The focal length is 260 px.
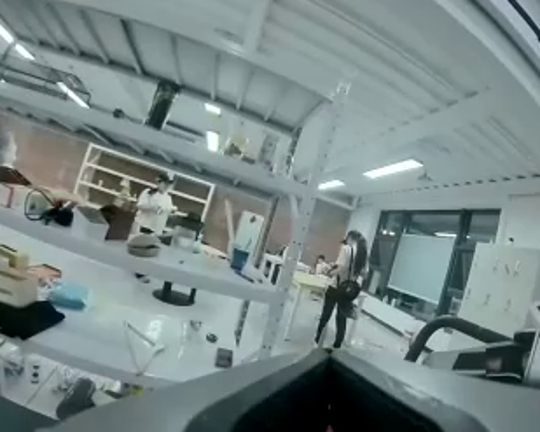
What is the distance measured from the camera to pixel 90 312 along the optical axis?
117.8 centimetres

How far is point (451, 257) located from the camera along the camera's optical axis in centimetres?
375.3

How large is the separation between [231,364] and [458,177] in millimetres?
4078

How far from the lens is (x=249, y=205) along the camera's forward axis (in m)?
5.777

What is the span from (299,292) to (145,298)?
186.0 cm

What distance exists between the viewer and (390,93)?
2.311 metres

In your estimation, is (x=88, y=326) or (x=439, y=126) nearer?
(x=88, y=326)

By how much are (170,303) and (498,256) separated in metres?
4.060

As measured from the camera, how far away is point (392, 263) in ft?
15.892

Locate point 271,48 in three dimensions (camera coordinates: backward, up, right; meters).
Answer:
(-2.323, 1.613, -0.033)

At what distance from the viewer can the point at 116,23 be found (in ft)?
3.024

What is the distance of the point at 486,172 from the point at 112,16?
13.756 ft

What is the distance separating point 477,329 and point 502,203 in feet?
11.980

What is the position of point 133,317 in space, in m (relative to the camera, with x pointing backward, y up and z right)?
(-1.293, -0.514, -0.719)

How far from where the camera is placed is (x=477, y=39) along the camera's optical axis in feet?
3.462

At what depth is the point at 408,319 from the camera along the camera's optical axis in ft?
13.300

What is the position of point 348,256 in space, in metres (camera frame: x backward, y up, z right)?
(-2.863, -0.459, 0.878)

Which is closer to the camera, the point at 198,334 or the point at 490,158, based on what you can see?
the point at 198,334

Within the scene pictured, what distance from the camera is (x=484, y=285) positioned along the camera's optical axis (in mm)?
2470

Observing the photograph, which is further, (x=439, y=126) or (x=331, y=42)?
(x=439, y=126)

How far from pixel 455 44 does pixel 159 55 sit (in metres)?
1.642

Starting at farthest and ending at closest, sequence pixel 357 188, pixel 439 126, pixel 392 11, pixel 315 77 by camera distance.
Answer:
pixel 357 188 → pixel 315 77 → pixel 439 126 → pixel 392 11

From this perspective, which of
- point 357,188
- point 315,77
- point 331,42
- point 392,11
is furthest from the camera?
point 357,188
